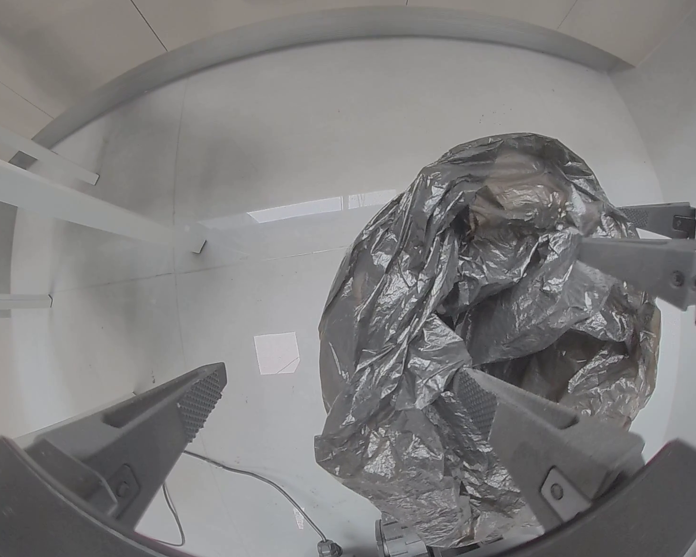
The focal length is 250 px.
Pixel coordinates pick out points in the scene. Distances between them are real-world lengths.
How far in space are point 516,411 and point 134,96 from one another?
82.2 cm

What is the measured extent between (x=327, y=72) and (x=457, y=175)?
1.509ft

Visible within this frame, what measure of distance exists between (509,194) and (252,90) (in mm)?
499

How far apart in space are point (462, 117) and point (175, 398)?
1.745 feet

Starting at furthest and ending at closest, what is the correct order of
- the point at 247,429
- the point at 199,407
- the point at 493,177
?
the point at 247,429 > the point at 493,177 > the point at 199,407

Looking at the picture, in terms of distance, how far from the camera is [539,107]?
379mm

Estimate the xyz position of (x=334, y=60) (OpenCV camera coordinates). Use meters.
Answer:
(-0.022, -0.438, 0.378)

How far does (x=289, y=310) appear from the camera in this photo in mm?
361

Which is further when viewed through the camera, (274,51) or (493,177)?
(274,51)

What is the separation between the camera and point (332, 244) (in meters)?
0.365

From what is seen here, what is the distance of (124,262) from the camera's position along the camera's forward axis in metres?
0.361

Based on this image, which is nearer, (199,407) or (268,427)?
(199,407)

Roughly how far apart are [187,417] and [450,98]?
1.832 ft

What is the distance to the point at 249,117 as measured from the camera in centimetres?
37.2

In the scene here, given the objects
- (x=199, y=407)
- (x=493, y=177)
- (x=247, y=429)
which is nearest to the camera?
(x=199, y=407)

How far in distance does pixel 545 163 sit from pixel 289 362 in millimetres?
376

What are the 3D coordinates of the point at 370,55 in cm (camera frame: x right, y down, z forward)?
(5.3, -45.5, 37.9)

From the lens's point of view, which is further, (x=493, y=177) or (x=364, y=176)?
(x=364, y=176)

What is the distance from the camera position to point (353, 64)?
1.240ft

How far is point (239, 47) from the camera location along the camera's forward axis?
34.9cm

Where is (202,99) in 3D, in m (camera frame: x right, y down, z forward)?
(-0.301, -0.366, 0.373)

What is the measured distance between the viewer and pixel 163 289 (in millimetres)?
361

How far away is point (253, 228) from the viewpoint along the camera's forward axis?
365 millimetres
